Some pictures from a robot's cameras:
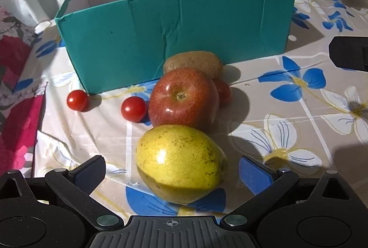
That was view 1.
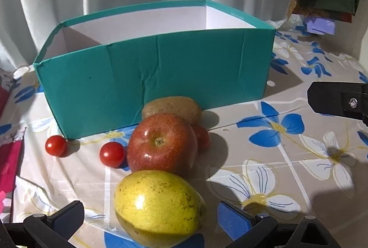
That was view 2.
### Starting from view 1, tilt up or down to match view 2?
up

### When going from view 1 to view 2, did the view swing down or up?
up

